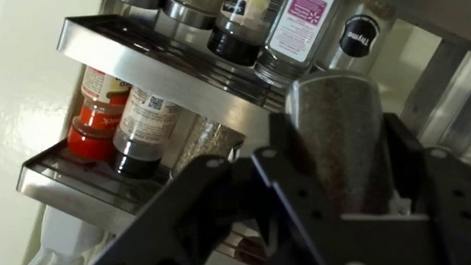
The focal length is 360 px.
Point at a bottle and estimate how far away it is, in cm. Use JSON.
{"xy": [286, 58], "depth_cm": 28.4}
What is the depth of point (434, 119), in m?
0.330
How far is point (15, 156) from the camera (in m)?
0.363
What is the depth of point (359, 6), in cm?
26.7
